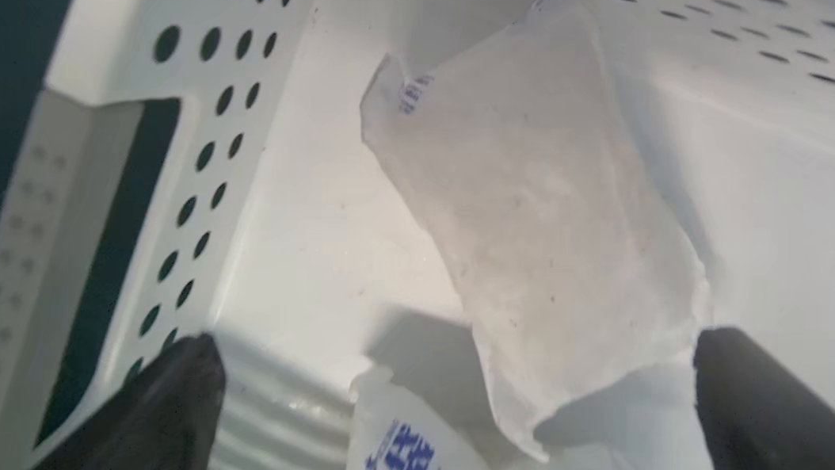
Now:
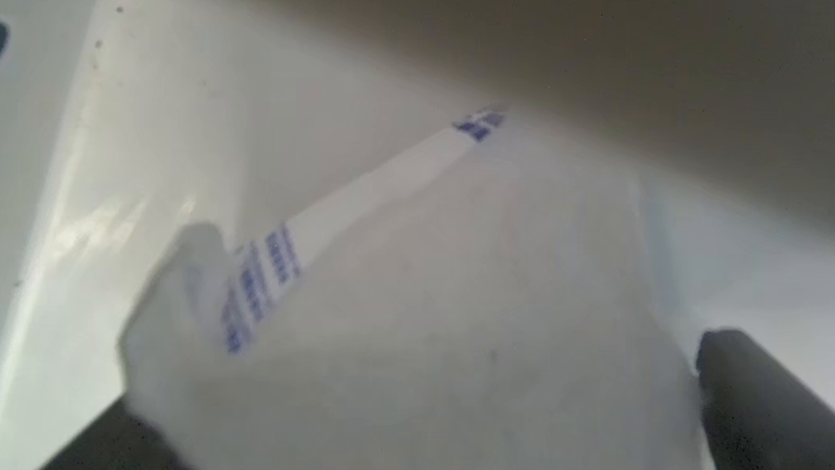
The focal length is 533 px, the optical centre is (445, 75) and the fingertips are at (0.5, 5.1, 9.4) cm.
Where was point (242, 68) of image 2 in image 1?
[402, 10]
